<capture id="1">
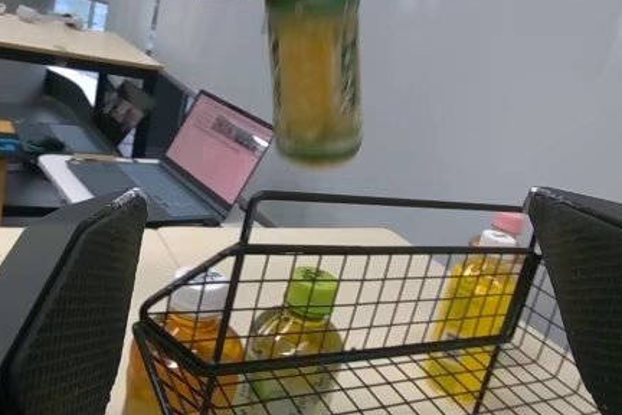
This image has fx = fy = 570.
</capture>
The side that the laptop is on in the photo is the left.
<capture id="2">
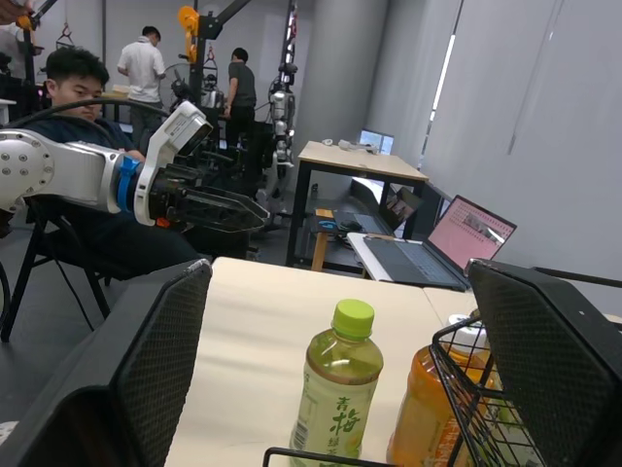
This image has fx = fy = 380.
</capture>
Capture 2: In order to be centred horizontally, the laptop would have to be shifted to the left.
